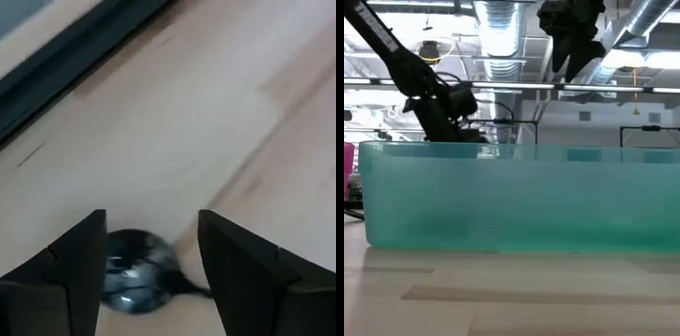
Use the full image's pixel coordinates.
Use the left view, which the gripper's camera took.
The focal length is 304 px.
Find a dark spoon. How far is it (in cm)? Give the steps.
Location: (131, 270)
Opposite edges: (154, 310), (162, 239)
Span in the image = √((162 - 154)² + (310 - 239)²) = 71 px
True span ≈ 3.2 cm
Distance from the camera = focal length · true span / span in the image = 304 · 3.2 / 71 = 13.7 cm
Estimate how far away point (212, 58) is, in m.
0.179
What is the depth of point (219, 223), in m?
0.092
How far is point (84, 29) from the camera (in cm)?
15.3
